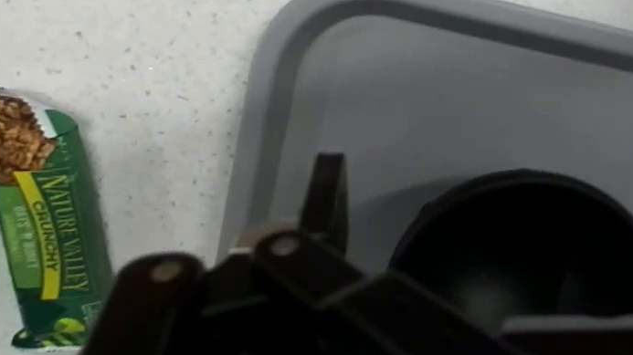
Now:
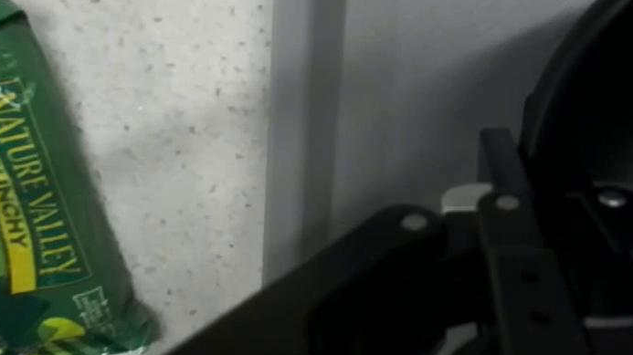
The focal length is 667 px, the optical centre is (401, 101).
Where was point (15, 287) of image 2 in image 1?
[44, 296]
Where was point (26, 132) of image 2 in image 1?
[69, 200]
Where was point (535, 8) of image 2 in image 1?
[404, 156]
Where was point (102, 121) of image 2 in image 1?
[114, 191]
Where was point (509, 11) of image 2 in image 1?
[387, 155]
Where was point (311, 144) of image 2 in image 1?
[250, 225]
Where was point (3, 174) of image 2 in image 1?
[49, 224]
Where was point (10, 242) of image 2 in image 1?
[46, 266]
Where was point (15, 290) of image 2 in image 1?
[44, 297]
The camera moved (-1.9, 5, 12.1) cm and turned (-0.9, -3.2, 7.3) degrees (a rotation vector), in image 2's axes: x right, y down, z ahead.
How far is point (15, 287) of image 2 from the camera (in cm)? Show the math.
In image 1: (44, 296)
Lens distortion: small
With the camera's turn undone = (44, 296) rotated by (0.9, 3.2, -7.3) degrees = (118, 320)
Parallax in x = 118 - 15 = 103 px
Pixels from centre = 118 - 401 = -283 px
Depth = (focal length * move right - pixels from centre * move ahead) / parallax = (667 * (-1.9) - (-283) * 12.1) / 103 = (-1267.3 - (-3424.3)) / 103 = 2157 / 103 = 20.9 cm
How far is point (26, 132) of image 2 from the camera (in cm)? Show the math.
In image 1: (69, 200)
Lens distortion: small
With the camera's turn undone = (69, 200) rotated by (0.9, 3.2, -7.3) degrees = (129, 225)
Parallax in x = 129 - 26 = 103 px
Pixels from centre = 129 - 401 = -272 px
Depth = (focal length * move right - pixels from centre * move ahead) / parallax = (667 * (-1.9) - (-272) * 12.1) / 103 = (-1267.3 - (-3291.2)) / 103 = 2023.9 / 103 = 19.6 cm
